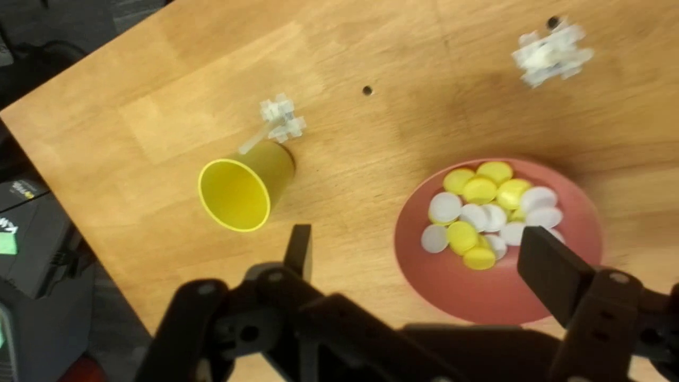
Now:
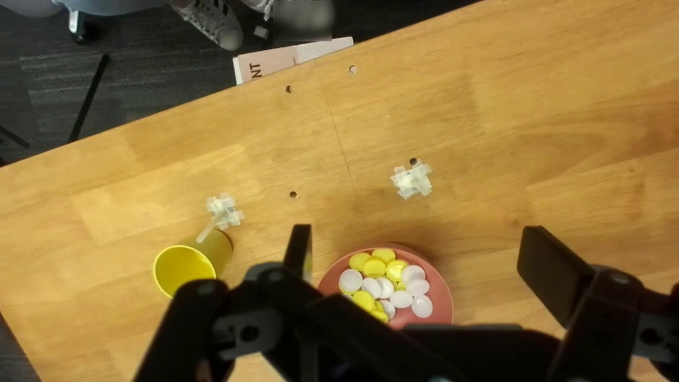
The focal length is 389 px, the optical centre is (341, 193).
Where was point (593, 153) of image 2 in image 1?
out of view
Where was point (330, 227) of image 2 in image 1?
[419, 135]
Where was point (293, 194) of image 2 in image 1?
[367, 90]
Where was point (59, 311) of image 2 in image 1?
[130, 234]
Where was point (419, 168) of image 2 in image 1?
[563, 34]
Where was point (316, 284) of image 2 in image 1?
[400, 211]
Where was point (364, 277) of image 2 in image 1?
[464, 203]
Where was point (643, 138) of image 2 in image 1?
out of view
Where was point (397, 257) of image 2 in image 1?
[514, 175]
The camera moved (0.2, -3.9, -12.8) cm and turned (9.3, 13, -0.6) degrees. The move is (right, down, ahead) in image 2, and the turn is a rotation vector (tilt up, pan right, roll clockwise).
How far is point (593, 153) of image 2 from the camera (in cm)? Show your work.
Same point in image 1: out of view, so can't triangulate
Estimated depth ≈ 45.7 cm
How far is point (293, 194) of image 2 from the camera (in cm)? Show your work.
Same point in image 1: (367, 90)
Lens distortion: small
Corrected for the turn = (367, 90) rotated by (-9.3, -13, 0.6) degrees = (279, 155)
Shift in y = 155 − 194 = -39 px
Pixels from centre = 155 − 193 = -38 px
Depth = (focal length × move down − pixels from centre × move ahead) / shift = (389 × (-3.9) − (-38) × (-12.8)) / (-39) = (-1517.1 − 486.4) / (-39) = -2003.5 / (-39) = 51.4 cm
